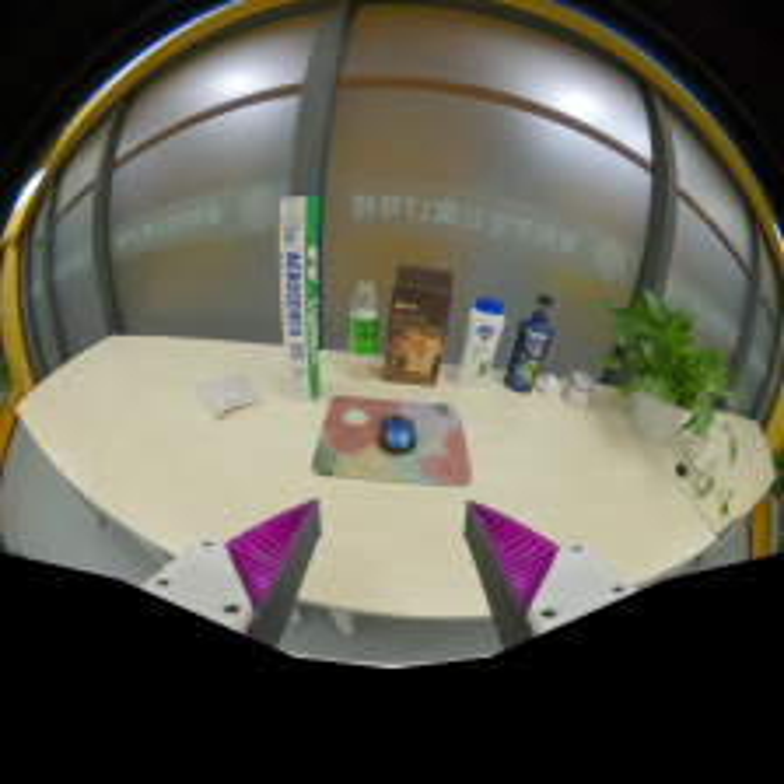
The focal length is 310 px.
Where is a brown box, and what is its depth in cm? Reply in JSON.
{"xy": [421, 306], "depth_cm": 57.4}
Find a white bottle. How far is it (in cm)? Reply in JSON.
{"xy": [484, 323], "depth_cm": 59.8}
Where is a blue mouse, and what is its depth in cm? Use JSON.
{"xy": [397, 435], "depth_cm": 49.2}
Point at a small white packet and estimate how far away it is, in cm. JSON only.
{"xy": [222, 397], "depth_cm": 53.9}
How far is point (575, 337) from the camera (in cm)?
79.6
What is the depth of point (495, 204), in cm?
62.0
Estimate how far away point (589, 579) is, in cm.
6.9
